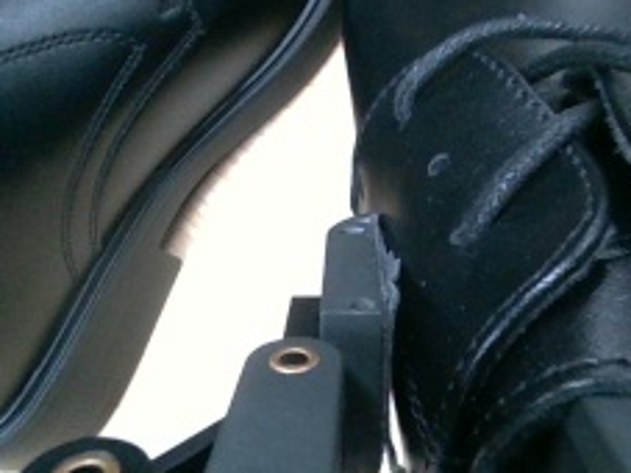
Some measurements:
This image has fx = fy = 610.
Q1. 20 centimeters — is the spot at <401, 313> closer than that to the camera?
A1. Yes.

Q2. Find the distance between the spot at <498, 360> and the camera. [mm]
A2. 71 millimeters.

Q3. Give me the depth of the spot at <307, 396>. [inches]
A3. 2.7 inches.

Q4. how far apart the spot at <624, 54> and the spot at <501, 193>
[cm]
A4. 2.6 centimeters.

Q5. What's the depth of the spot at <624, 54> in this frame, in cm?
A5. 8.0 centimeters.

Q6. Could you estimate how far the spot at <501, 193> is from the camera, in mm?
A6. 80 millimeters.

